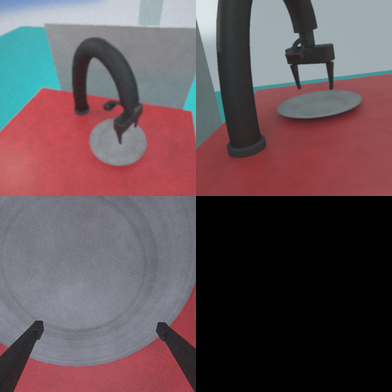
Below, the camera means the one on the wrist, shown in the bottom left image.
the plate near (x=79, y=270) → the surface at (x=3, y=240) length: 3.2 inches
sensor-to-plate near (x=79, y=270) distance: 6.5 inches
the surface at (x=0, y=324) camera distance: 7.0 inches
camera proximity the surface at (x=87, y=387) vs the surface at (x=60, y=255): the surface at (x=60, y=255)
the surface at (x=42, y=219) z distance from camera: 5.6 inches
